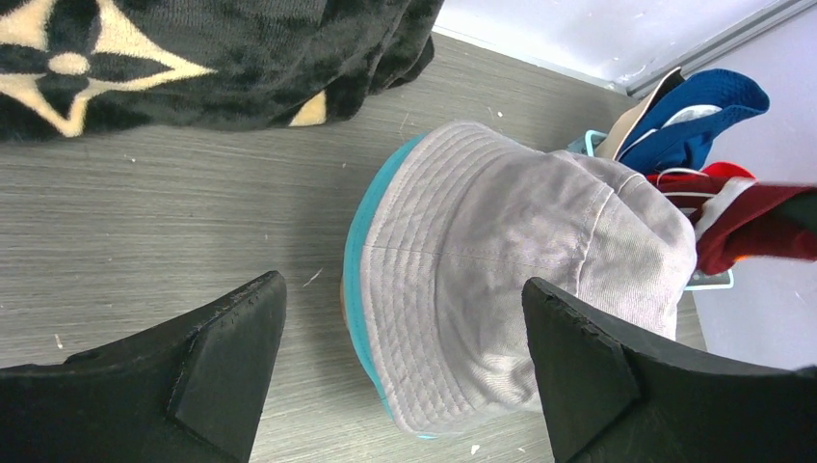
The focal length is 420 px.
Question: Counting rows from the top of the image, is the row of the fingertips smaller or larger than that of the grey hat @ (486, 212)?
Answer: larger

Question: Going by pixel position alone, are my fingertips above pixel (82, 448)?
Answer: yes

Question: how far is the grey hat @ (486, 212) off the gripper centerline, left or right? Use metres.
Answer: right: 0.046

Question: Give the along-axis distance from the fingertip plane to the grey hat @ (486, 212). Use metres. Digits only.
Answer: 0.078

